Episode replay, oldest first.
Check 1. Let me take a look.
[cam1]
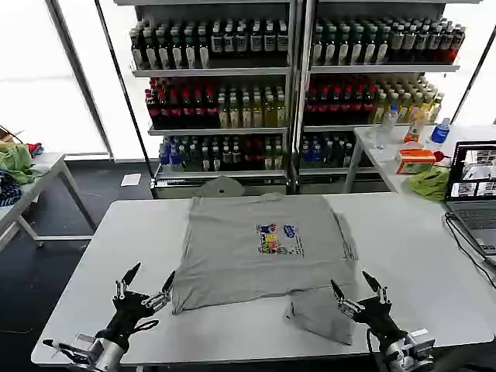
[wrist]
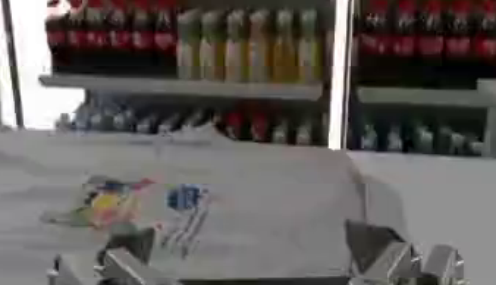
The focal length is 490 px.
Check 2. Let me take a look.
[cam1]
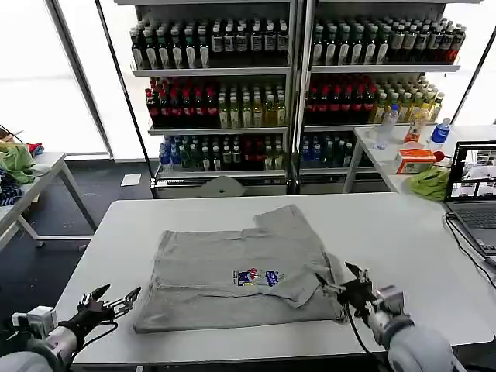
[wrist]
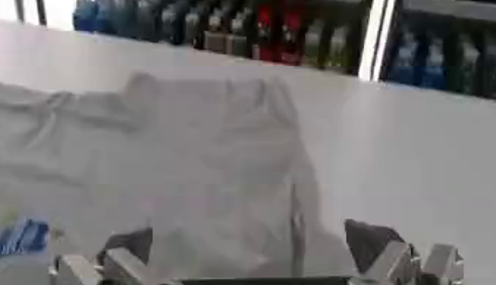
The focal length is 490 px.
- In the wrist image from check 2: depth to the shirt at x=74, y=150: 0.420 metres
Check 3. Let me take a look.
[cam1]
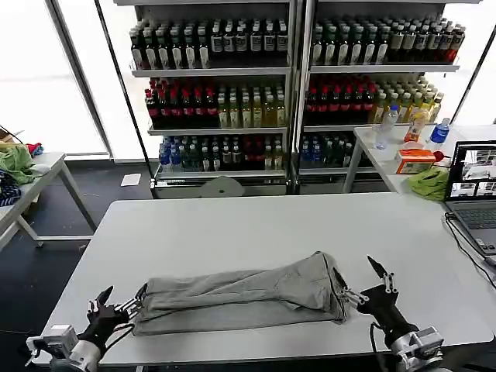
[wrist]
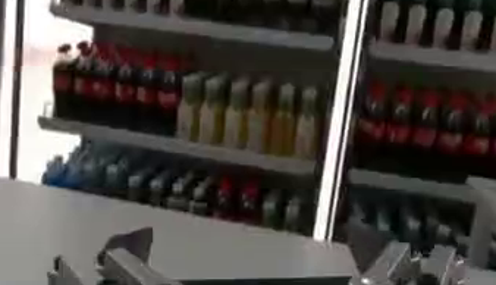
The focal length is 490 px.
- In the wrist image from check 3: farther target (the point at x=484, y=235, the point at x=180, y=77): the point at x=180, y=77
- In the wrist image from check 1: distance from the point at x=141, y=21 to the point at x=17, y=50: 0.481 metres
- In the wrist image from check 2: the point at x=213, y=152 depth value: 0.434 metres
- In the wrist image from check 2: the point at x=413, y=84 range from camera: 1.334 metres
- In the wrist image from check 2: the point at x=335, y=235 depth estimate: 0.355 metres
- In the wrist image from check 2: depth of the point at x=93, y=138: 0.439 metres
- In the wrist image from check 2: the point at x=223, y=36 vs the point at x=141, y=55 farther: the point at x=223, y=36
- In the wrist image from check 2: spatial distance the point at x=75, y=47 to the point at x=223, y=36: 0.820 metres
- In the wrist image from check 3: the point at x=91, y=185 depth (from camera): 1.549 metres
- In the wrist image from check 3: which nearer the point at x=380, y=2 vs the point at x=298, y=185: the point at x=380, y=2
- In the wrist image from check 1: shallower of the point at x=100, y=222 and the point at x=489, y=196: the point at x=100, y=222
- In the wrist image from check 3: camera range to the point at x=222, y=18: 1.477 metres
